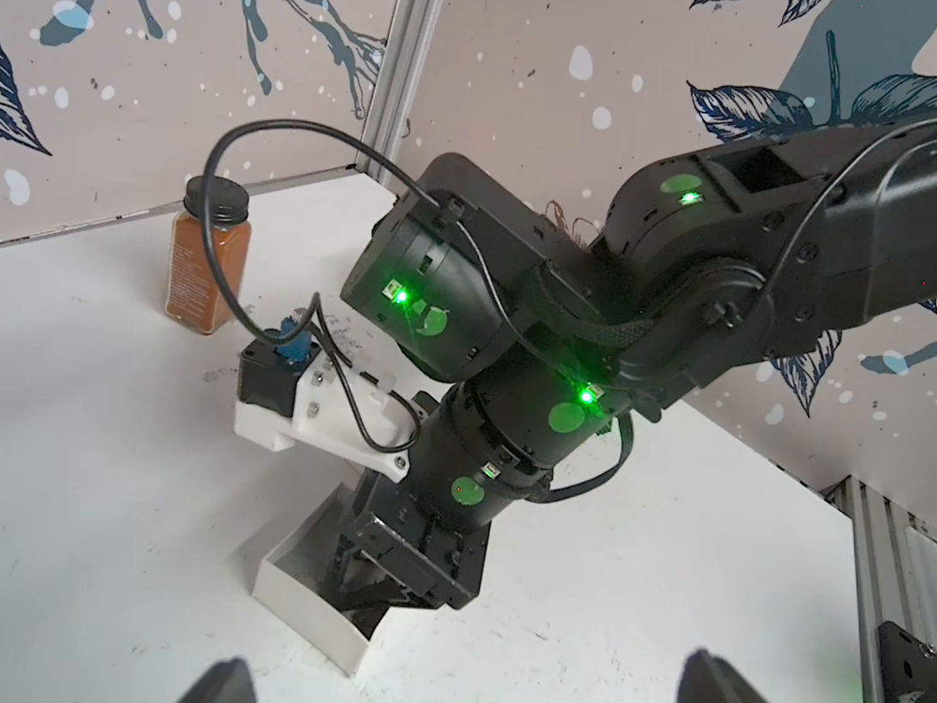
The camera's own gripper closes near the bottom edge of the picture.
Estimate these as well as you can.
Query: quick check: the spice jar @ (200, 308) left or right of the tool tip
Result: left
Query: If we only count the gripper's forward direction, how far is the spice jar from the fingertips? I need it in metres. Round it. Leave out the unit.
Result: 0.35
